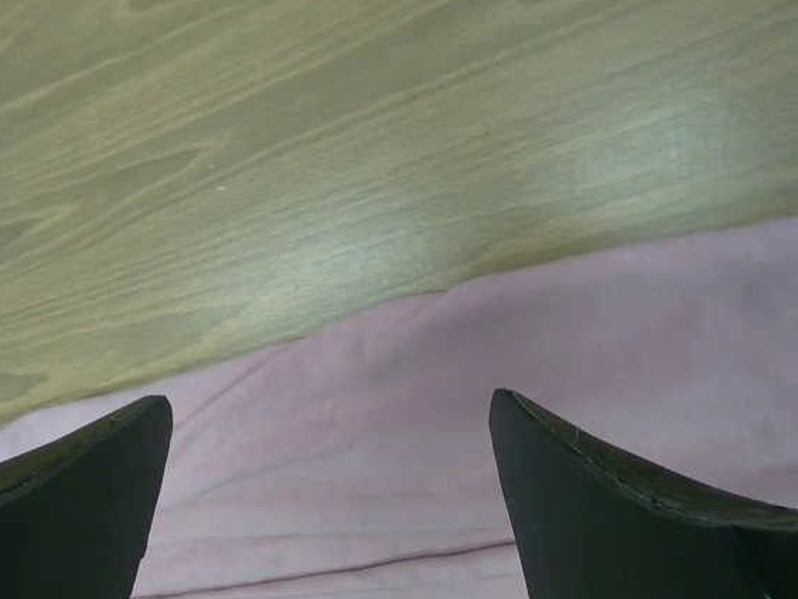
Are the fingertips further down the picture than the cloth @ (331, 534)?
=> No.
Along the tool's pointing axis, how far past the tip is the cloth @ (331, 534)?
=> Around 0.6 in.
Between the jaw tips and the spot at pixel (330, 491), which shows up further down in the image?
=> The spot at pixel (330, 491).
